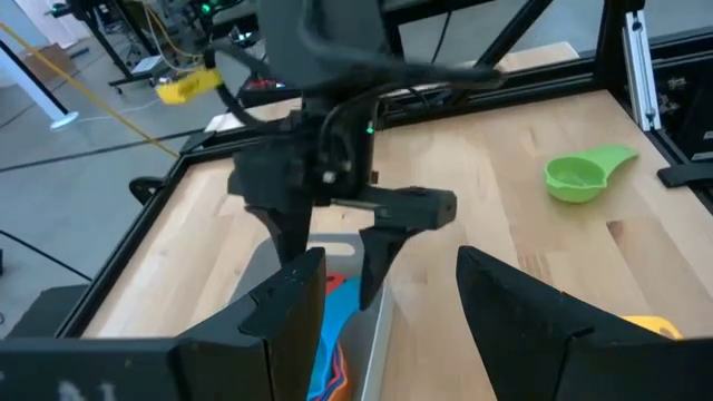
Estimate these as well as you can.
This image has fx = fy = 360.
Question: How much farther forward along the approach axis is the green measuring cup at (577, 172) than the fingertips, in cm? Roughly is fine. Digits only.
Answer: 29

Question: Is the green measuring cup at (577, 172) leftward or rightward of the gripper?
Answer: right

